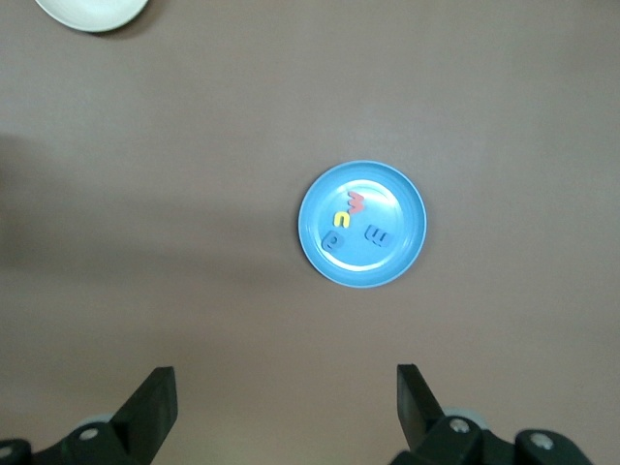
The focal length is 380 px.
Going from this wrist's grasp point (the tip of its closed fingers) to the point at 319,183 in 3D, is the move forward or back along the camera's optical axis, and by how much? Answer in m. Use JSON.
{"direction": "forward", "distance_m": 0.412}

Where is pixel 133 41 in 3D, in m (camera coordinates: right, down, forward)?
(-0.273, -0.295, 0.567)

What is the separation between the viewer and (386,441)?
2.133ft

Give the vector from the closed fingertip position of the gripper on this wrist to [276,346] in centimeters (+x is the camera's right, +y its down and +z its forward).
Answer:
(-4.9, 12.9, 46.6)

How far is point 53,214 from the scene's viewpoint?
1.990ft

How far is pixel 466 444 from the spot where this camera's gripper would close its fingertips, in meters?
0.085

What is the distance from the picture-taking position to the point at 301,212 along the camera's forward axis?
578 millimetres

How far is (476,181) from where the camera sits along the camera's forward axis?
23.17 inches

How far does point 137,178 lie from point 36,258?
22.0 centimetres

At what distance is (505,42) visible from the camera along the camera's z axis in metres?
0.559

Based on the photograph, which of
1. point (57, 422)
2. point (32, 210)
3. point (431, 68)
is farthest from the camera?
point (57, 422)

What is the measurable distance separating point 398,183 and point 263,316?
0.308 metres

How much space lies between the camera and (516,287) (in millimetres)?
611

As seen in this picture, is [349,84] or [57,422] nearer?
[349,84]

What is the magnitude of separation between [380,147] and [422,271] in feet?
0.692

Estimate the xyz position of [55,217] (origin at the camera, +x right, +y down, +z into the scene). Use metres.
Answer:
(-0.419, -0.027, 0.607)

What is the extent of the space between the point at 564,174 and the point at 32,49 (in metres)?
0.847

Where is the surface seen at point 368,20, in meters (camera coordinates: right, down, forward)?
(0.085, -0.320, 0.558)

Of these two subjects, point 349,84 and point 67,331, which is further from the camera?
point 67,331

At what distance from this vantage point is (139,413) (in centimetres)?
11.7

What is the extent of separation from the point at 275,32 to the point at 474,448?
1.959 feet

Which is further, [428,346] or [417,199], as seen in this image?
[428,346]

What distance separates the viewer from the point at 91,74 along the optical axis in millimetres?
575

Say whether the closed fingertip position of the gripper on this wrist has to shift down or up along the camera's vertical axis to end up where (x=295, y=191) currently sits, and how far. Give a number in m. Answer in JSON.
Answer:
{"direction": "up", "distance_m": 0.127}

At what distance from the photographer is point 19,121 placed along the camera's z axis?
58.7 cm

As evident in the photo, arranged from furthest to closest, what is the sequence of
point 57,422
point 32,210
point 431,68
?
1. point 57,422
2. point 32,210
3. point 431,68

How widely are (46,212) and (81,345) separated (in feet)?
0.755
